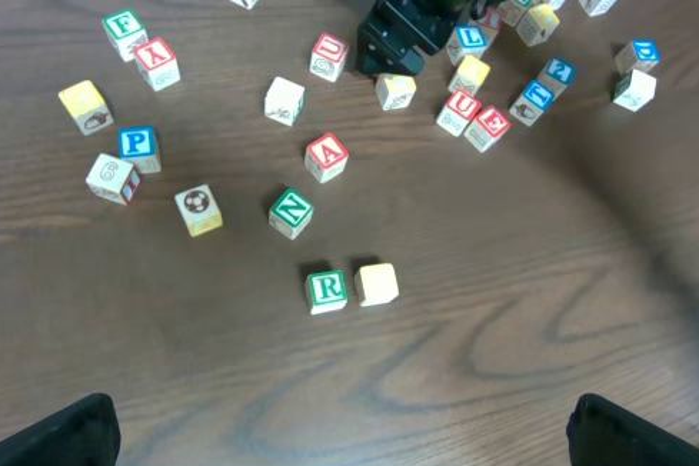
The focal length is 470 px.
If this photo were flipped left-to-right, would the green-faced cube at x=293, y=209 be to the right or left of the blue-numbered wooden cube at x=137, y=140?
=> left
Suppose the blue-numbered wooden cube at x=137, y=140 gets towed away from the green-faced cube at x=293, y=209. Which side of the blue-numbered wooden cube at x=137, y=140 is at the back, right or left?
=> right
